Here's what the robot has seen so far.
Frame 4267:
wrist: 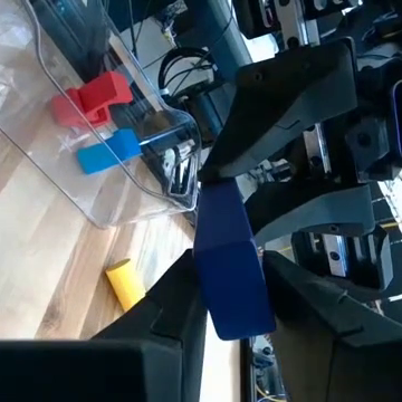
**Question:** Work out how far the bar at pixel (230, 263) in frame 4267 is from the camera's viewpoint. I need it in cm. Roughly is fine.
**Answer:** 9

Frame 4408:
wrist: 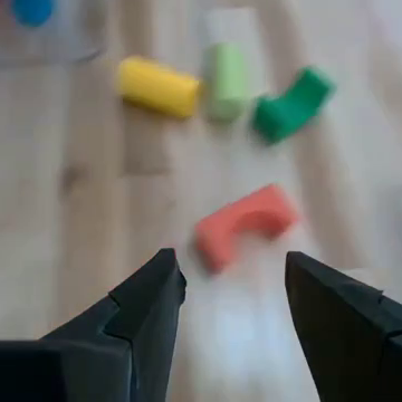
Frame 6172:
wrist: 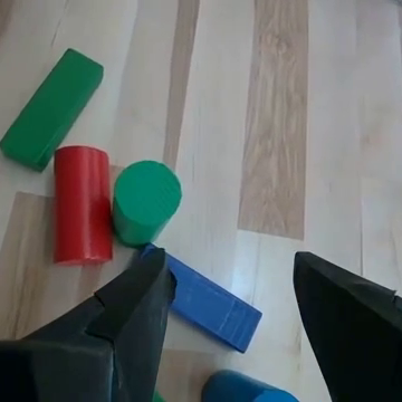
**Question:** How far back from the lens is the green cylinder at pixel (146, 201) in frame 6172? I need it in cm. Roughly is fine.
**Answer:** 16

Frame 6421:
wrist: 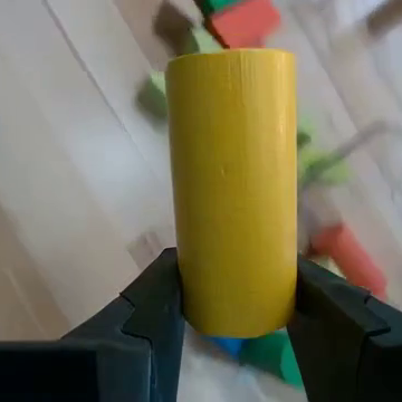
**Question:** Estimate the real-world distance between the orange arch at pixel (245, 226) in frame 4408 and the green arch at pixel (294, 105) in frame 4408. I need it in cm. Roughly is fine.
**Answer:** 12

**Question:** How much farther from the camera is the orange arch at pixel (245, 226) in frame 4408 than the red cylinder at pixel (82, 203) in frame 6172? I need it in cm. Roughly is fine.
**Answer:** 5

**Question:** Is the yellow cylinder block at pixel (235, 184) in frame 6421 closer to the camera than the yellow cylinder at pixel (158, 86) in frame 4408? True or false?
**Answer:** True.

